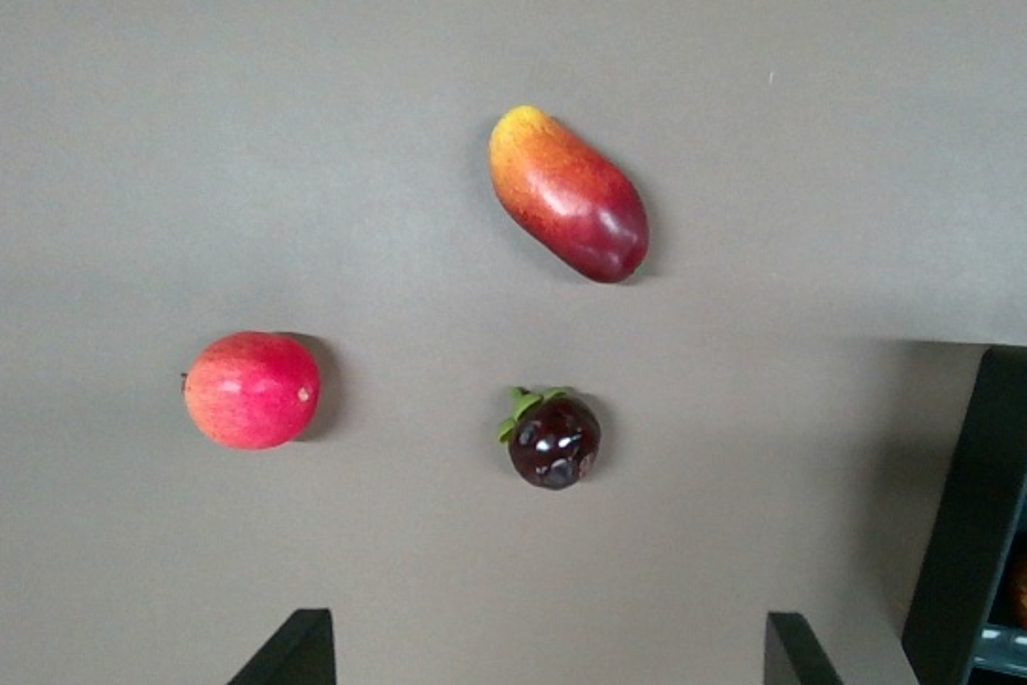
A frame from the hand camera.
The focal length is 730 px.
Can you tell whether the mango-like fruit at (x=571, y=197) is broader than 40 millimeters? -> Yes
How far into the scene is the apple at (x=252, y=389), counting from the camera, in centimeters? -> 44.5 centimeters
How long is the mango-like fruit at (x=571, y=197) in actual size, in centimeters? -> 11.7 centimeters
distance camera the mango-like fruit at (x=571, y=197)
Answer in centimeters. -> 42.3 centimeters
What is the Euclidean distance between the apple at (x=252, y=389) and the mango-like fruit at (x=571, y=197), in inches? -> 8.9 inches
